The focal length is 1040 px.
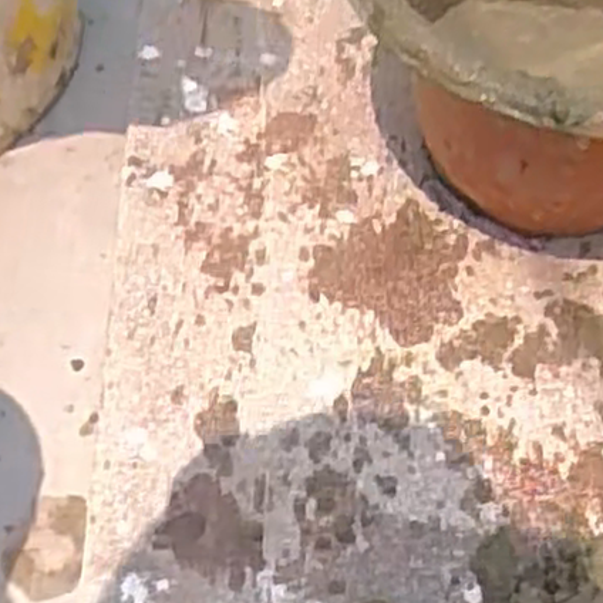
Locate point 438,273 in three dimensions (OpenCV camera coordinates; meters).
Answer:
(0.078, -0.016, 0.585)

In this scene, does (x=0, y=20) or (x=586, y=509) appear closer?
(x=586, y=509)

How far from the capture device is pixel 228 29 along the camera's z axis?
0.690 meters

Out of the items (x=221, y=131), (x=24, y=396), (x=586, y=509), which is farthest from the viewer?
(x=221, y=131)

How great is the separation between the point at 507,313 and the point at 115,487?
22.7cm

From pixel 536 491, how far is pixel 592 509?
0.029m

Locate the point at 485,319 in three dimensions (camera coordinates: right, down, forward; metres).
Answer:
(0.102, 0.010, 0.568)

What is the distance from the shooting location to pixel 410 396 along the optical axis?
21.55 inches

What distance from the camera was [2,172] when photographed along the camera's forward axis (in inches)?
25.58

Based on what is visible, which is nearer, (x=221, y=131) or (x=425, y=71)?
(x=425, y=71)

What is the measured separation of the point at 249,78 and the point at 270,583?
1.051 feet

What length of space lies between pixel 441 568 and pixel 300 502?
77mm

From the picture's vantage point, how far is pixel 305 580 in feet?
1.638

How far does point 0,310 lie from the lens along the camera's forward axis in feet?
1.946

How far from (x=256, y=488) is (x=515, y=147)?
8.53 inches

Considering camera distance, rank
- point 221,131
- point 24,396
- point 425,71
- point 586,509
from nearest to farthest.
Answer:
point 425,71, point 586,509, point 24,396, point 221,131

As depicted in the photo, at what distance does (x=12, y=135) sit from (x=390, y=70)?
0.771ft

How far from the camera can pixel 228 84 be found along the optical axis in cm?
65.8

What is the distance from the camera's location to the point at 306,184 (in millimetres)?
618

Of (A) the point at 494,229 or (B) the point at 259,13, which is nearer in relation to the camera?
(A) the point at 494,229

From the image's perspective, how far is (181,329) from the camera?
1.877 ft

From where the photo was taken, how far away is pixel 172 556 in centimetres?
50.8

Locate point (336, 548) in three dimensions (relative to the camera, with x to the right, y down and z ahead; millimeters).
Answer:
(17, 120, 507)
